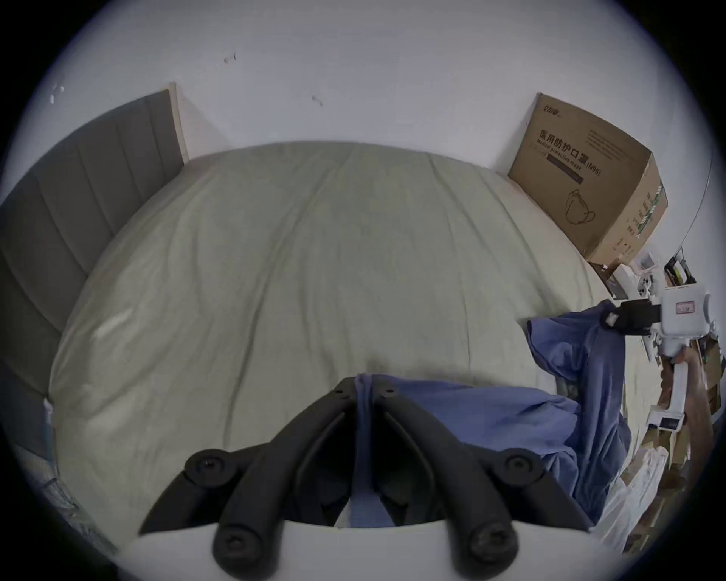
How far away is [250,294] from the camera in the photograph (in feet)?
0.82

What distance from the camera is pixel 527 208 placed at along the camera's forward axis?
0.57 meters

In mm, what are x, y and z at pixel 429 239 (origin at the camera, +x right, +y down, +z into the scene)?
(115, -91, 358)

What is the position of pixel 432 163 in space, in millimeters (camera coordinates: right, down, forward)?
(243, -451, 649)

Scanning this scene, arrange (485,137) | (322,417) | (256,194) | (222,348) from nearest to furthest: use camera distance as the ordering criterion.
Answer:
(322,417), (222,348), (256,194), (485,137)

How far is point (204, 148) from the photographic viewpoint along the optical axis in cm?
60.9

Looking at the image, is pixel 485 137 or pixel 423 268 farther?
pixel 485 137

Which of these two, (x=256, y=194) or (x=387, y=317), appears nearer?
(x=387, y=317)

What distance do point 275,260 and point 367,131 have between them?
0.71 meters

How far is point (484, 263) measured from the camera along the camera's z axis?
1.116 feet

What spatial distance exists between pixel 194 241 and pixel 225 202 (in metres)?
0.13

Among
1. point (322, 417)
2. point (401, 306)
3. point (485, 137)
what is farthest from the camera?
point (485, 137)

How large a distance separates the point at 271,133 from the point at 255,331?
0.82 metres

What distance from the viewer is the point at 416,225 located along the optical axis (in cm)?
37.9

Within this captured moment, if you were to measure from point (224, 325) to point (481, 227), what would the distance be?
0.50 m

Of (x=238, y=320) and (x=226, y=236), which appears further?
(x=226, y=236)

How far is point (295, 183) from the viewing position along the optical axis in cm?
44.1

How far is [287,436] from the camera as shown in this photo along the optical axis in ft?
0.20

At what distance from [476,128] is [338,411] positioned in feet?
3.47

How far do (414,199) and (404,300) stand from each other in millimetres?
283

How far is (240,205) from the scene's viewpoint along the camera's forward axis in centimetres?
37.2

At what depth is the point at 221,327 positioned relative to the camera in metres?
0.22

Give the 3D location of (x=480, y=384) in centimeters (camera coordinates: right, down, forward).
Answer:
(13.6, 10.8, 21.3)
